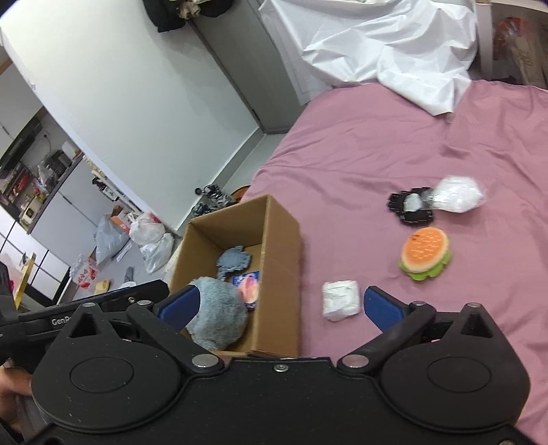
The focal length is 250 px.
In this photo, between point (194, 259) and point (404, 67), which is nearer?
point (194, 259)

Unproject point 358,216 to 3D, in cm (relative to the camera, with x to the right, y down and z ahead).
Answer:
(11.1, -1.4, 35.5)

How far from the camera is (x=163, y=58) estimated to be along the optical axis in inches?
43.14

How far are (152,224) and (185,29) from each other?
3.913ft

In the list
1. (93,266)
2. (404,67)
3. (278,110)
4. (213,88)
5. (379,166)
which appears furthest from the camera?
(93,266)

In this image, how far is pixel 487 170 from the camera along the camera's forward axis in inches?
10.73

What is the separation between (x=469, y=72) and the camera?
1.446 ft

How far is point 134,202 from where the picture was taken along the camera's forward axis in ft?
4.207

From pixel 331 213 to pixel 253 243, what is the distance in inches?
5.35

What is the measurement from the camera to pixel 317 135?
1.736ft

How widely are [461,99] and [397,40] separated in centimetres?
30.5

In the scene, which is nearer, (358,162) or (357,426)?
(357,426)

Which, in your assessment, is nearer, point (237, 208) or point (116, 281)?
point (237, 208)

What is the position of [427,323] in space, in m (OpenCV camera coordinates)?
(0.050, 0.033, 0.073)

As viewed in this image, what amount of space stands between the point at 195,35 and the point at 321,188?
4.820 ft

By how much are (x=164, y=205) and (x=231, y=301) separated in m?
1.191

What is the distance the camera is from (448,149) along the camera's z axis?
12.87 inches

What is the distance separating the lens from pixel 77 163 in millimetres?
1726

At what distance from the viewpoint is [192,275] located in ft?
1.204

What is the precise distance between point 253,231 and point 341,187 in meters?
0.156

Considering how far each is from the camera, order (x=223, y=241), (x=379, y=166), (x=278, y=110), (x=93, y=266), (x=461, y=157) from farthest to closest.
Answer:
(x=93, y=266) > (x=278, y=110) > (x=223, y=241) > (x=379, y=166) > (x=461, y=157)

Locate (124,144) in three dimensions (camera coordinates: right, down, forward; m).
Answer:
(-0.793, -0.415, 1.083)

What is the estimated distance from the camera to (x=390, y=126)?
17.25 inches
